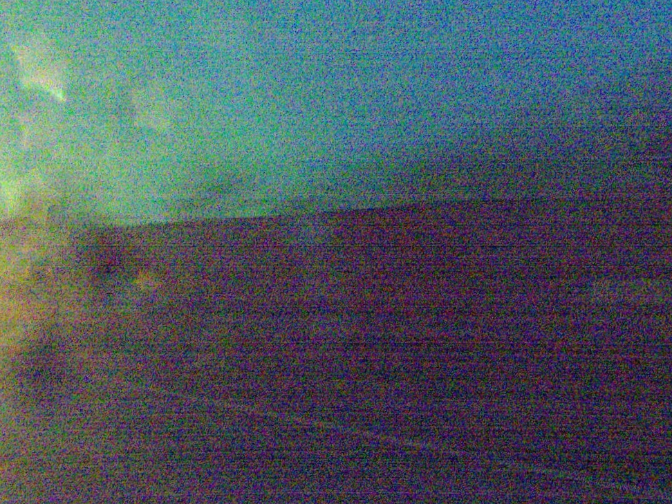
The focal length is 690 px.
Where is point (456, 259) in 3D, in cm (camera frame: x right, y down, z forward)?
(141, 9, 796)

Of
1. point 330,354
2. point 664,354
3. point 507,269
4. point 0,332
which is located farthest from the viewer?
point 0,332

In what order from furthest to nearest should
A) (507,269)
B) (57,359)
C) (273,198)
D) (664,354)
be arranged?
1. (57,359)
2. (273,198)
3. (507,269)
4. (664,354)

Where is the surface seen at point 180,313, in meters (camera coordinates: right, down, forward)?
(-2.18, 0.84, 9.77)

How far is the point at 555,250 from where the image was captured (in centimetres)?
712

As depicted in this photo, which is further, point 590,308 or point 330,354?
point 330,354

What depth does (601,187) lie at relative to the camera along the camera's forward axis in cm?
678

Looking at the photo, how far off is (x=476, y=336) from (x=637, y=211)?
1.93 m

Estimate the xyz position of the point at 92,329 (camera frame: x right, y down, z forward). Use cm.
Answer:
(-471, 146, 1357)

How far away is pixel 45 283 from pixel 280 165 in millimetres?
6363

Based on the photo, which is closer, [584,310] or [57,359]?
[584,310]

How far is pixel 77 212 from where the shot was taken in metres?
13.9

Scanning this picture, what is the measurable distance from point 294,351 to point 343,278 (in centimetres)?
144

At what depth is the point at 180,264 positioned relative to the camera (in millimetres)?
11737

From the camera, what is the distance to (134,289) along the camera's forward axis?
1275cm

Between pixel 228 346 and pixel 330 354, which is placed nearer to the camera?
pixel 330 354

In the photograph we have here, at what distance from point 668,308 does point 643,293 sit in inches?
10.4

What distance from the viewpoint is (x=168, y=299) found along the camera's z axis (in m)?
12.1

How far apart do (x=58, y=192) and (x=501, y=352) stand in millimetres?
11575

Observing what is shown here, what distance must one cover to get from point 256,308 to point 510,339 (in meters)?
4.97

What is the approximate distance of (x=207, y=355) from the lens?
34.9ft

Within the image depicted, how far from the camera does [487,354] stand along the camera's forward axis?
6.43m

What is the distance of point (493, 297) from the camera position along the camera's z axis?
301 inches
